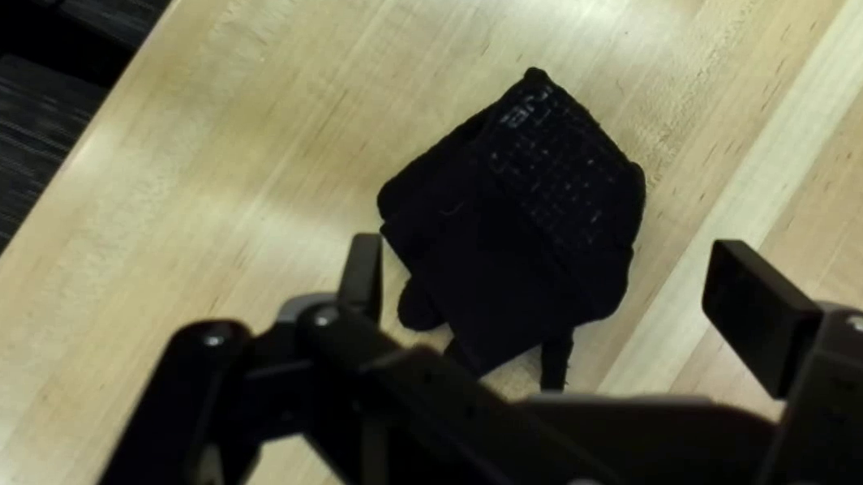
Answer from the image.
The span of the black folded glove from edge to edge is 4 inches.
